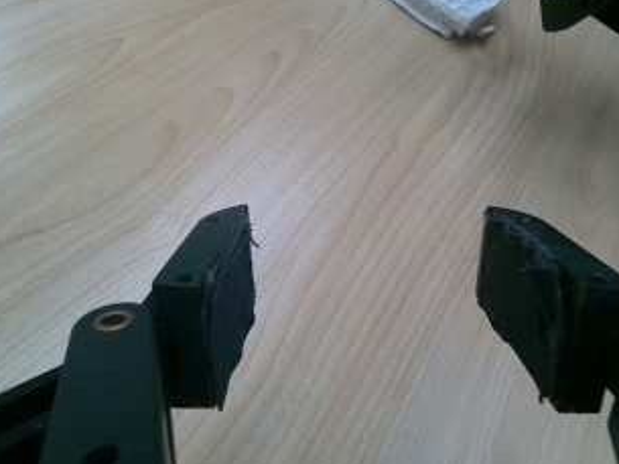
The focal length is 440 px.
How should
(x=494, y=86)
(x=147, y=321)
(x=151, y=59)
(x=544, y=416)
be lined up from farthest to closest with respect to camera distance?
(x=494, y=86) > (x=151, y=59) > (x=544, y=416) > (x=147, y=321)

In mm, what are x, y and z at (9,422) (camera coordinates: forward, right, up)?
(64, -43, -27)

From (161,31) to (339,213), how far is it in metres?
0.153

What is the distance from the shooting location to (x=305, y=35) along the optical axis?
0.970ft

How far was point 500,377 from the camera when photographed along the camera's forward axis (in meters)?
0.208

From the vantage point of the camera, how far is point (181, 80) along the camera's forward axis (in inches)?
9.68

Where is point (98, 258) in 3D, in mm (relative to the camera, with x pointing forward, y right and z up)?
(185, -87, -11)

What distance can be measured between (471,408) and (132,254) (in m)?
0.165

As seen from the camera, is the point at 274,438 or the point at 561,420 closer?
the point at 274,438

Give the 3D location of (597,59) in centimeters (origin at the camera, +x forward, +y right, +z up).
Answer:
(39.8, 26.7, 16.0)

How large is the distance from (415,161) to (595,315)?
0.670 ft

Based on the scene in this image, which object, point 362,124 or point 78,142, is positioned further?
point 362,124

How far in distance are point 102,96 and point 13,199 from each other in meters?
0.070

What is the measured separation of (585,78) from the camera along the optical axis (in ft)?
1.229

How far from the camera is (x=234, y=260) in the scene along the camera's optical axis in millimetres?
87

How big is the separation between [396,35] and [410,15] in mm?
35

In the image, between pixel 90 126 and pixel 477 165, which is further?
pixel 477 165

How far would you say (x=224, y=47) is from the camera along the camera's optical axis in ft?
0.880

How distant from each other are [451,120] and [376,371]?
0.183 metres

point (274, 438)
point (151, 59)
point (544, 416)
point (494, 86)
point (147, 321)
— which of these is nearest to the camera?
point (147, 321)

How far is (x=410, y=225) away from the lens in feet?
0.785

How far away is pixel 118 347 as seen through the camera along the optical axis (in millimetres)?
65

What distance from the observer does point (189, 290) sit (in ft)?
0.238
